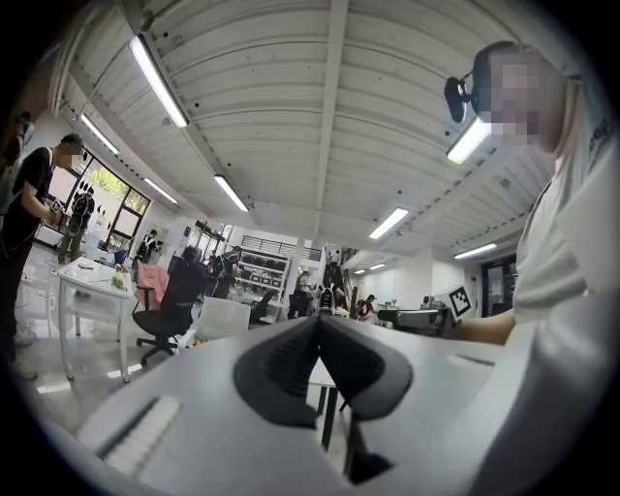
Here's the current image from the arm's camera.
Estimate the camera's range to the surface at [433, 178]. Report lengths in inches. It's about 63.6 in away.
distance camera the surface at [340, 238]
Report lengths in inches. 171.4 in, roughly.
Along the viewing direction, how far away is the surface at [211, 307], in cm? 111.9 cm or so.
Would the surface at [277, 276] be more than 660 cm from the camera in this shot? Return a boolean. false
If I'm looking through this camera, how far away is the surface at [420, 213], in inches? Around 95.0 in.
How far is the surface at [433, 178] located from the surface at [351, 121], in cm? I get 140.7 cm.
